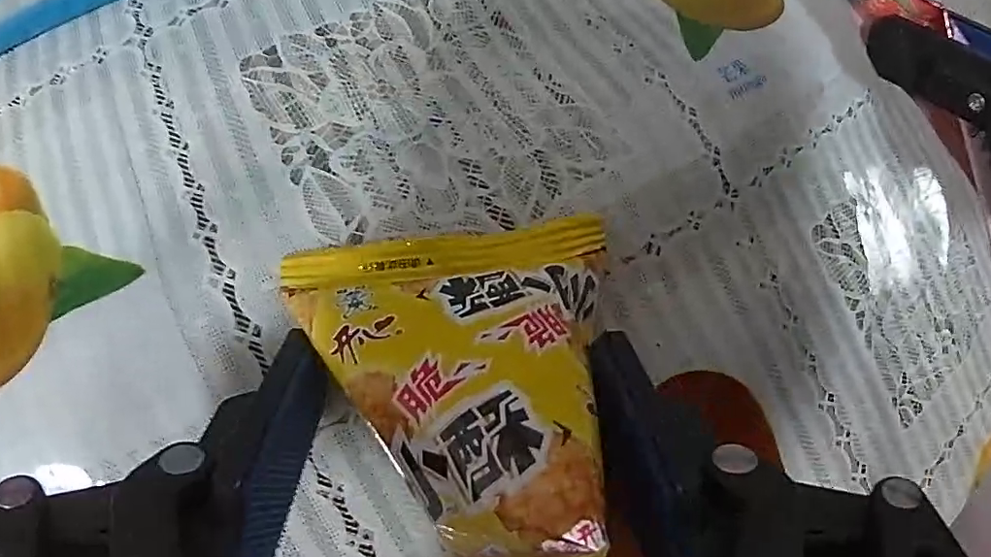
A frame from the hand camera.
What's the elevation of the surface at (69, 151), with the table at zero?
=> 0.0 cm
